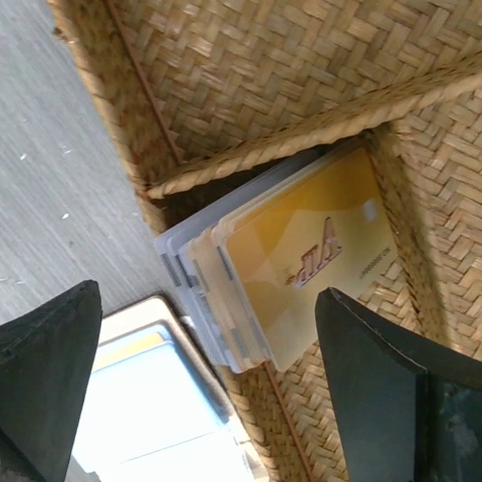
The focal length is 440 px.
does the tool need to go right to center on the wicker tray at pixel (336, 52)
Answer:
Yes.
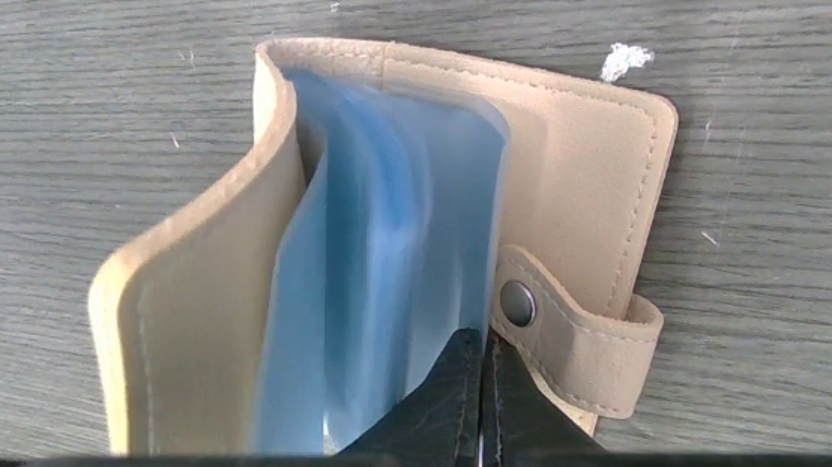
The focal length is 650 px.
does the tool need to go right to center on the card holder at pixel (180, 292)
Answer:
No.
